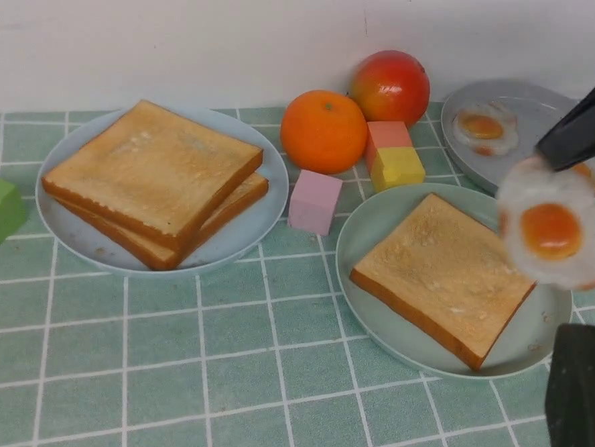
(1) Is the toast at pixel [436, 270] more than 65 mm in width? Answer yes or no.
Solution: Yes.
